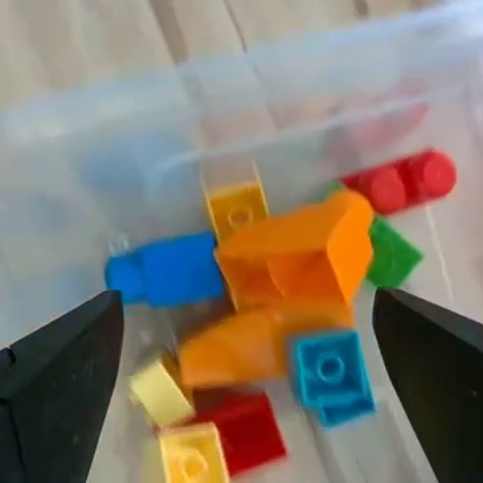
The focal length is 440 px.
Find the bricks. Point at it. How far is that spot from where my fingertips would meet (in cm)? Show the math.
Where the fingertips would meet: pixel (260, 314), depth ~ 10.9 cm
Bricks: pixel (294, 262), depth ~ 19.8 cm
Ahead = object depth - fingertip depth = 19.8 - 10.9 = 8.9 cm
Right of the fingertips ~ 2.4 cm
Down from the fingertips ~ -0.8 cm
Distance = sqrt(ahead**2 + right**2 + down**2) = sqrt(8.9**2 + 2.4**2 + (-0.8)**2) = 9.3 cm
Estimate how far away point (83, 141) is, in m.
0.253
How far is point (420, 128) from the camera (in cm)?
28.1
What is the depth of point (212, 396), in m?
0.237
